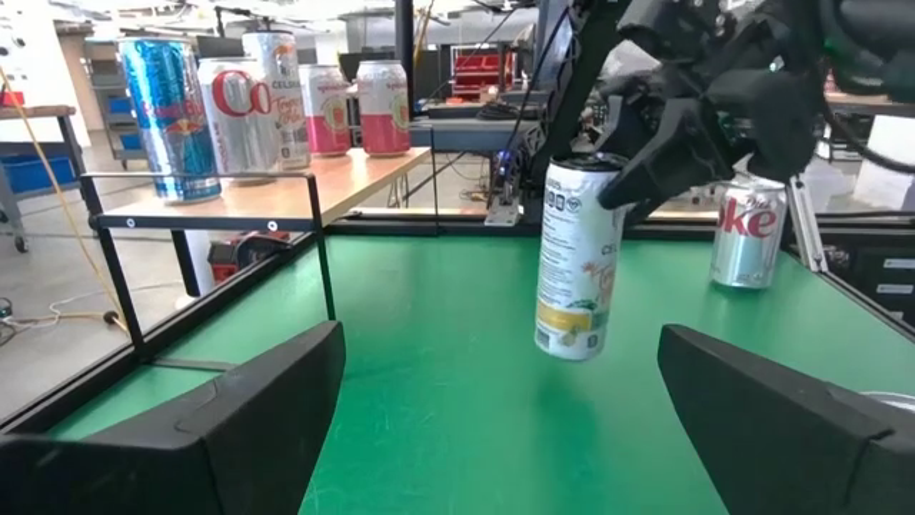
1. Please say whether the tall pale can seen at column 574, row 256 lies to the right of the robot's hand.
Yes.
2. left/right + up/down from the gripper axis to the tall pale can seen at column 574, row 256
Right by 6.6 cm, then down by 4.9 cm.
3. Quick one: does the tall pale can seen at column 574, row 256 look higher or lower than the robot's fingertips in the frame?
Higher.
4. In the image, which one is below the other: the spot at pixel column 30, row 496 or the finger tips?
The spot at pixel column 30, row 496.
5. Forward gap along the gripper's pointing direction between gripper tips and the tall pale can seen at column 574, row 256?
20.1 cm.
